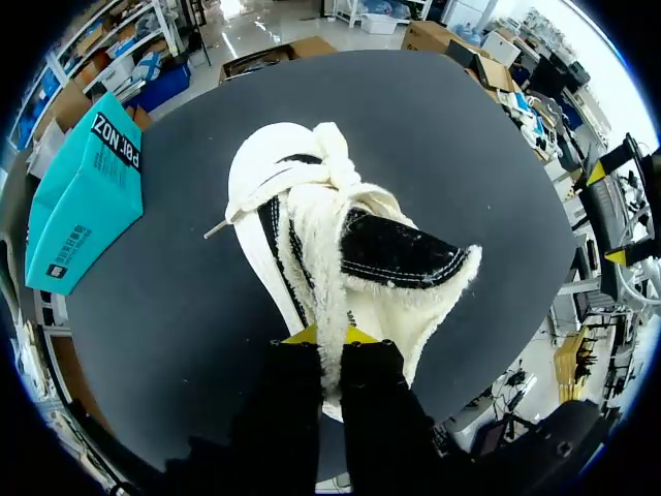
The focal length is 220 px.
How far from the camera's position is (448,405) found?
20.2 centimetres

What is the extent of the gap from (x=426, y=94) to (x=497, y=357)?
0.479 meters

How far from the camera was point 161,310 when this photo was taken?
8.37 inches

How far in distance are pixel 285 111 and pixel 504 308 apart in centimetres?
45.0

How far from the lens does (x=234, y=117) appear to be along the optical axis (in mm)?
288

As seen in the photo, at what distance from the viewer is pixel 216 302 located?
22.2 centimetres

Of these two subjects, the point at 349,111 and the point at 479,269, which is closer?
the point at 479,269

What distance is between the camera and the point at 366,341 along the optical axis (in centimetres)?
9.8

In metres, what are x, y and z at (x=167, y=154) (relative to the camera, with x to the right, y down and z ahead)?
(-0.278, -0.149, 0.268)

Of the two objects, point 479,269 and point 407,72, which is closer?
point 479,269

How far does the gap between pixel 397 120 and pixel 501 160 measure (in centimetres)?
22.5

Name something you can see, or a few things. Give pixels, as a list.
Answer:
- knotted laces (333,157)

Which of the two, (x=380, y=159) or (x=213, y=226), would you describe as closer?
(x=213, y=226)

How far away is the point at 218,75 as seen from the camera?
4.446 ft

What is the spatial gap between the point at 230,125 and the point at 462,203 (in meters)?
0.371

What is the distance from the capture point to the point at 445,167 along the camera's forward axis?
11.16 inches

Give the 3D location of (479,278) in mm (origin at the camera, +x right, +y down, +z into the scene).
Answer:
(200, 49, 246)

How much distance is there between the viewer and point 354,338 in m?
0.100
